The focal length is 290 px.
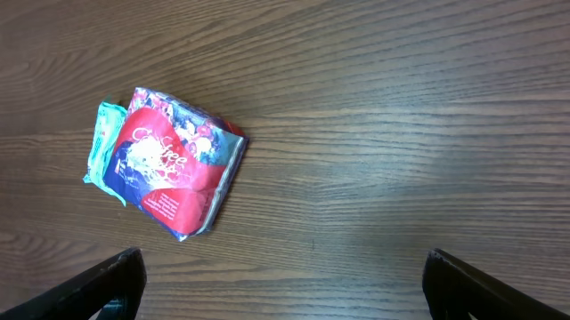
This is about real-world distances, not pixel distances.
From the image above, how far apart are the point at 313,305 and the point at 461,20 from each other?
0.30 m

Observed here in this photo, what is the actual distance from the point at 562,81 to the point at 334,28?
195 mm

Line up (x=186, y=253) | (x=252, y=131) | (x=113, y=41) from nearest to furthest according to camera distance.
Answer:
(x=252, y=131) < (x=186, y=253) < (x=113, y=41)

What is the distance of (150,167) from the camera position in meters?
0.29

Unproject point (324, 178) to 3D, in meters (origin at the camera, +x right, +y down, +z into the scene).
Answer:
(0.042, 0.020, 0.290)

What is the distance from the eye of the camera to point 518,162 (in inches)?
9.21

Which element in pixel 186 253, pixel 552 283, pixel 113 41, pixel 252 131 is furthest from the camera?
pixel 113 41

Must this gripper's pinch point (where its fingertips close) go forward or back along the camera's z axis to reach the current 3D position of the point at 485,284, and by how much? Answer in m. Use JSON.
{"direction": "back", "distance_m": 0.027}

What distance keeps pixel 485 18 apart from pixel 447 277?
10.34 inches

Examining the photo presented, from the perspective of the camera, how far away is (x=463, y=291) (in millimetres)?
74

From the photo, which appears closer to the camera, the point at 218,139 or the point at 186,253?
the point at 218,139

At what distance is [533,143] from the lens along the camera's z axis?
0.23 metres

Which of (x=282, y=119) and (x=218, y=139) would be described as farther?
(x=282, y=119)

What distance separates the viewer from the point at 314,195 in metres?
0.29

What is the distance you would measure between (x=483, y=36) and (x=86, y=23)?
1.687 feet

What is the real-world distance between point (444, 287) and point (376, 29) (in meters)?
0.26

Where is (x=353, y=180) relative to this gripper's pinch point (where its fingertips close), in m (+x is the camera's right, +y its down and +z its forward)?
(0.069, -0.014, 0.185)

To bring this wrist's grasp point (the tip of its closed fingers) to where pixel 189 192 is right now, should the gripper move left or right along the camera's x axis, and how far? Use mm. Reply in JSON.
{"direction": "left", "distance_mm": 90}

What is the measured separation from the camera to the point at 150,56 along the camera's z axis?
382mm

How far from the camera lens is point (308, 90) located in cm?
30.1

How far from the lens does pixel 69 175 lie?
42.6cm

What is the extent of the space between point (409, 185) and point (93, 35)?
476mm

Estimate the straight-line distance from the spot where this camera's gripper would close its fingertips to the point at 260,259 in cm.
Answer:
22.8

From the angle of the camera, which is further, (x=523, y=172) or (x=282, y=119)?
(x=282, y=119)

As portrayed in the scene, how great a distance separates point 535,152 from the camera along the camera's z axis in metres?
0.23

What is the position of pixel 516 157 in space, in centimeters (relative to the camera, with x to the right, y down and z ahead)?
(19.2, -0.1, 23.5)

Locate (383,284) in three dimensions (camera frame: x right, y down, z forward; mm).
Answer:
(93, 117, 265)
